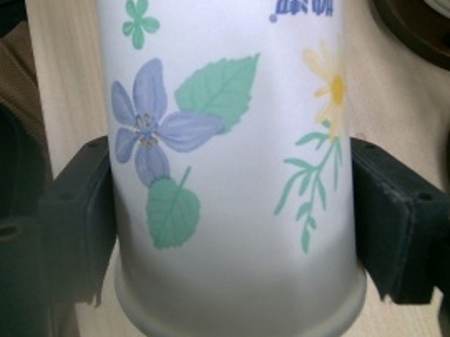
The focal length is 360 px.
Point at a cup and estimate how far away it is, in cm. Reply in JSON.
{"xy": [221, 9], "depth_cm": 5.4}
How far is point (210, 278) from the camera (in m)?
0.06
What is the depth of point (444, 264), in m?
0.06
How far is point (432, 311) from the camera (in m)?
0.15
